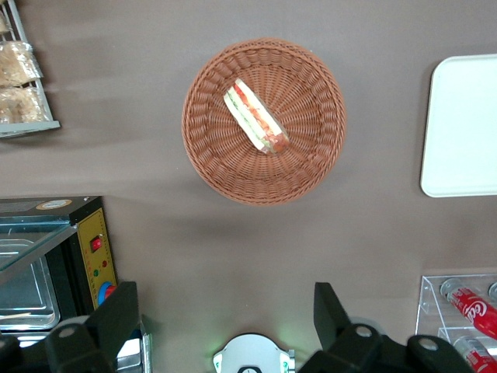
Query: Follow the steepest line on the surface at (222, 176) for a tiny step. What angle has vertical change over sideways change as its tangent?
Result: 54°
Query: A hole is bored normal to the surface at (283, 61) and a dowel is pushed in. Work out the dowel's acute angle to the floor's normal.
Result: 64°
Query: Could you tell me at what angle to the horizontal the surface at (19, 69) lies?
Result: 14°
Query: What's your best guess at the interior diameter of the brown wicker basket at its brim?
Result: 275 mm
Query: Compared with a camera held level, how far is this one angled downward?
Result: 75°
